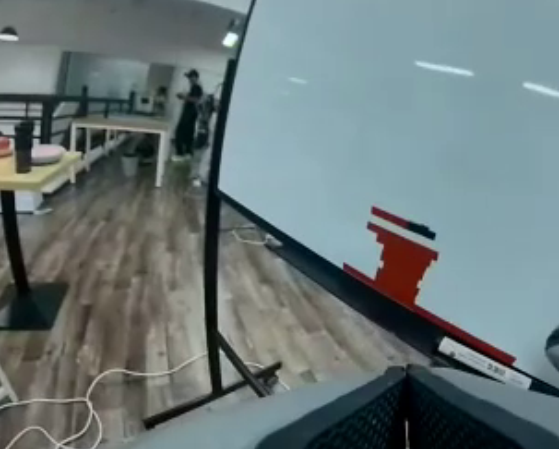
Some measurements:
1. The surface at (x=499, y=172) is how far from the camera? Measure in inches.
8 in, roughly.
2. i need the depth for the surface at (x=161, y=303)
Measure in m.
I'd estimate 1.55 m.
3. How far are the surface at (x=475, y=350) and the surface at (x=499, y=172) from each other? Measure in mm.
Just about 192 mm.
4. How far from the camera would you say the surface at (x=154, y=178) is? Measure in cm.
I'd estimate 375 cm.
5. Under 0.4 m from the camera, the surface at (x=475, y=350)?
yep
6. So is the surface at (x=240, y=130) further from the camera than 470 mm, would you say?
yep
